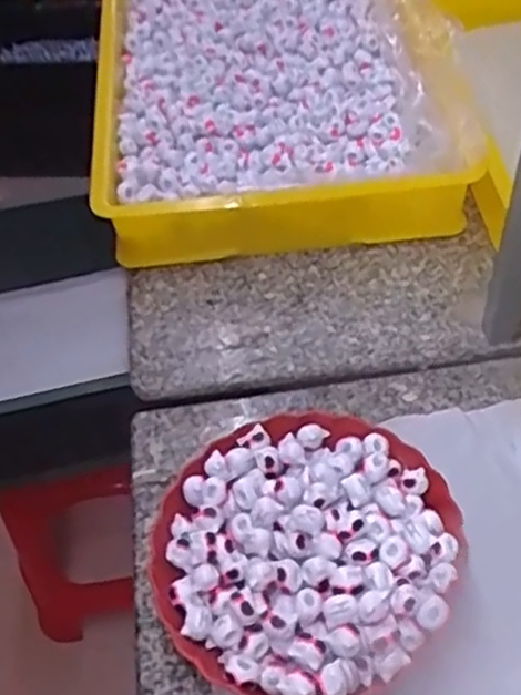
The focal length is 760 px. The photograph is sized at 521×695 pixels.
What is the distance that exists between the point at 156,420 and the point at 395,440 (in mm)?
236

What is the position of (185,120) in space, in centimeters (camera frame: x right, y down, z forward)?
(-8.8, -26.9, 92.7)

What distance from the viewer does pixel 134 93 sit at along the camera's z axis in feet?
3.18

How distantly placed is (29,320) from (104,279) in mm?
141

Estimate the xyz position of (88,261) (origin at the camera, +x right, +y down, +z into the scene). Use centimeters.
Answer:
(-26.1, -13.1, 118.9)

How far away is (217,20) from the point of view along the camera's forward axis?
3.541 feet

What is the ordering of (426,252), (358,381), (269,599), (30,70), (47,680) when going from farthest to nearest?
(30,70)
(47,680)
(426,252)
(358,381)
(269,599)

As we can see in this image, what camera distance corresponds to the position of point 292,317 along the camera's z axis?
31.84 inches

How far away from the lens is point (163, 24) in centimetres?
108.1

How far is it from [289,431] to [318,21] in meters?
0.66

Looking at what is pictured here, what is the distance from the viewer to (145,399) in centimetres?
76.4

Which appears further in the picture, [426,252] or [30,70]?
[30,70]

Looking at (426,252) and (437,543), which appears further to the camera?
(426,252)

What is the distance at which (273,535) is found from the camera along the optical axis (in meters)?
0.61

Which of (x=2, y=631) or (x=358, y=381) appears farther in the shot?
(x=2, y=631)

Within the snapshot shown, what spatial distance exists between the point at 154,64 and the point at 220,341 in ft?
1.48

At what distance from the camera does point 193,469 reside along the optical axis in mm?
647

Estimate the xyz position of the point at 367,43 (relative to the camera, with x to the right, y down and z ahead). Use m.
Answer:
(0.143, -0.404, 1.027)

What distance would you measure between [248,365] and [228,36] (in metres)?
0.51

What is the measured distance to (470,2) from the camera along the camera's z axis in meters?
1.11

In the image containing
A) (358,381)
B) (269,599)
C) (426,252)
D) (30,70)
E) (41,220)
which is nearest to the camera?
(269,599)

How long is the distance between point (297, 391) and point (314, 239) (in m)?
0.19

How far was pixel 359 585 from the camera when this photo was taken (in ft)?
1.85
